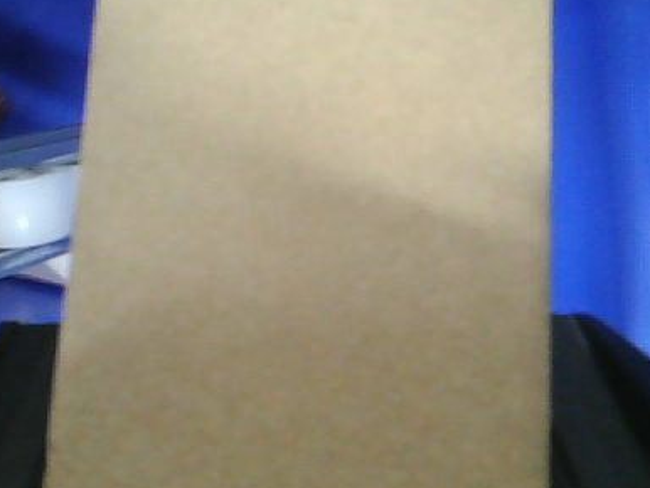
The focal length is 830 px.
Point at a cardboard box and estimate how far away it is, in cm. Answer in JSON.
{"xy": [309, 194], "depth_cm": 8.4}
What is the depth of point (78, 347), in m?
0.08
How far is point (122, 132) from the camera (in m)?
0.08
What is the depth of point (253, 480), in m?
0.08
